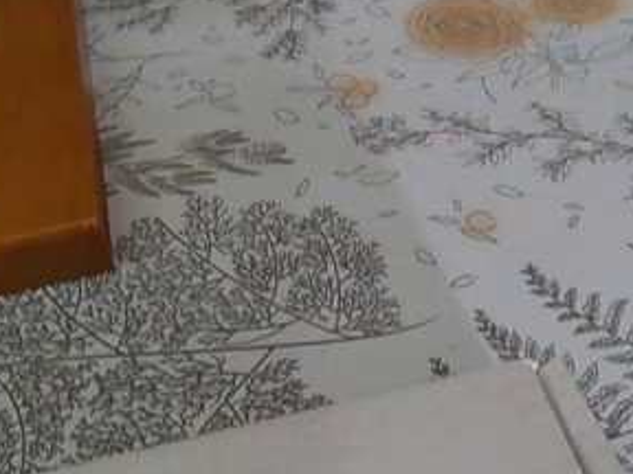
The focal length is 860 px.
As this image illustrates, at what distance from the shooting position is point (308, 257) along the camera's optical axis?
22.1cm

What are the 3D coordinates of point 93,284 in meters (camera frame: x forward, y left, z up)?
(0.220, 0.055, -0.012)

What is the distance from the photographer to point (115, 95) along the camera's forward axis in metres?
0.273

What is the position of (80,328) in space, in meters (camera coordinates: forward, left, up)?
(0.210, 0.056, -0.022)

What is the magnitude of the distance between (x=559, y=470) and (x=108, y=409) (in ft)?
0.334

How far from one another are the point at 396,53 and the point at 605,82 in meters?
0.068

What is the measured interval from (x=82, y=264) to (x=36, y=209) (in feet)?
0.056

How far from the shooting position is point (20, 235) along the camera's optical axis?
0.209m

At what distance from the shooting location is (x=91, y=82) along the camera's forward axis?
27.8 centimetres

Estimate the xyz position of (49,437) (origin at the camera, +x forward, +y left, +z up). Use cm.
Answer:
(18.9, 5.7, -4.3)

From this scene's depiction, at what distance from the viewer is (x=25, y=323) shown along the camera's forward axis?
8.34 inches

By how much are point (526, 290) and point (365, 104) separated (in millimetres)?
85

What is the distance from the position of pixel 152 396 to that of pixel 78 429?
0.056 ft

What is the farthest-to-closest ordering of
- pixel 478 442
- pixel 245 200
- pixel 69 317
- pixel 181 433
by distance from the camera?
pixel 245 200 → pixel 69 317 → pixel 181 433 → pixel 478 442

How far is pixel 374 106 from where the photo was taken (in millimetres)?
263

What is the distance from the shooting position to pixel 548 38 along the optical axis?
0.930 feet

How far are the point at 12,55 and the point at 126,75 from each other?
35 millimetres

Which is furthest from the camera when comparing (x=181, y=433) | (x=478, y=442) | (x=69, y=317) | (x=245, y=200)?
(x=245, y=200)

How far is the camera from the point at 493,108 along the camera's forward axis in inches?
10.19

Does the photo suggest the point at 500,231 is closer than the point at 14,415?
No

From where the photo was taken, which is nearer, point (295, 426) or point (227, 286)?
point (295, 426)

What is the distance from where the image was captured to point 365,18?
0.970 feet
